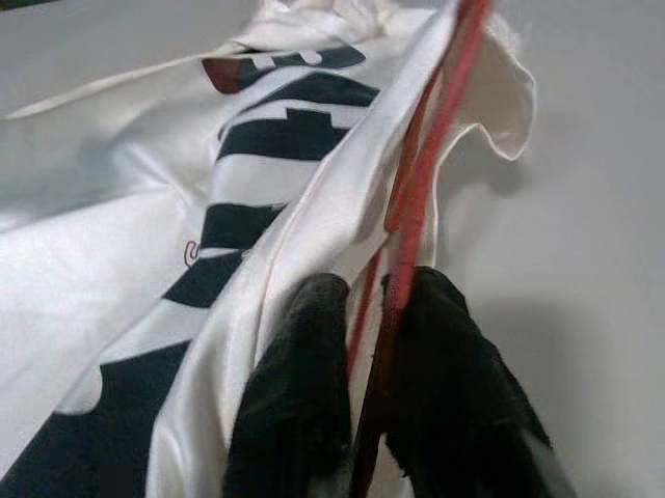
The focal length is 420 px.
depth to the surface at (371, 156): 10.8 cm
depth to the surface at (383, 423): 7.7 cm
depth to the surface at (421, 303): 7.7 cm
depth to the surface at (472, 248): 20.0 cm
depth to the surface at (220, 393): 8.3 cm
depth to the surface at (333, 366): 6.4 cm
